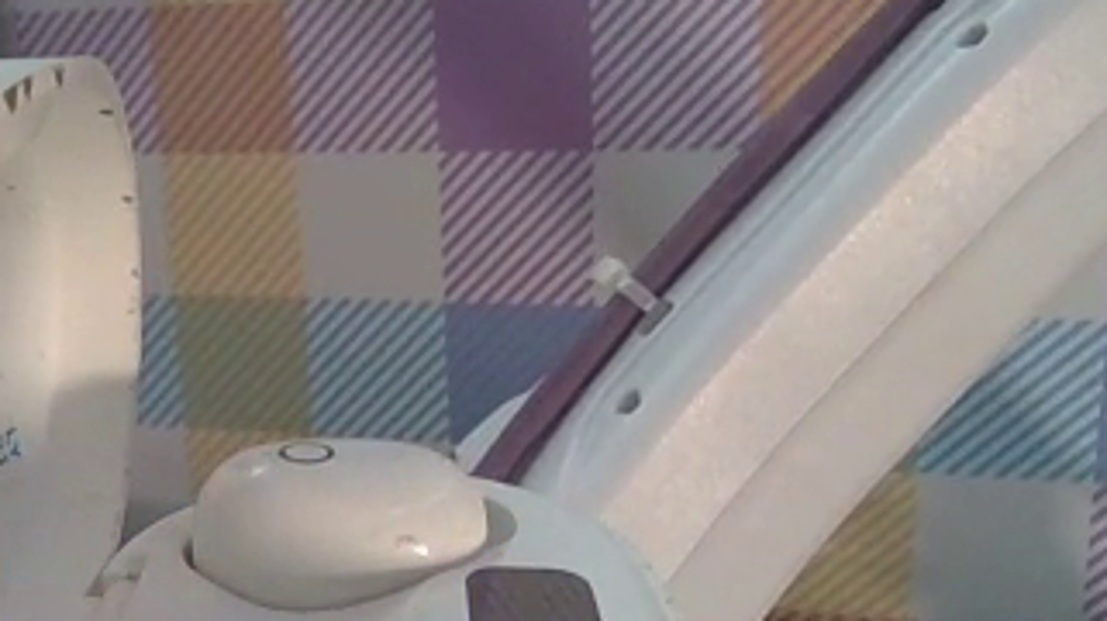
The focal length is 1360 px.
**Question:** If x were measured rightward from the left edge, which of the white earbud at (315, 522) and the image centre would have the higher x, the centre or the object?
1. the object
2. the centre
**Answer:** 2. the centre

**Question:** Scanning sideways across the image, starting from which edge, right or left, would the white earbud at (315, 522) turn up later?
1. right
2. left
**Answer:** 1. right

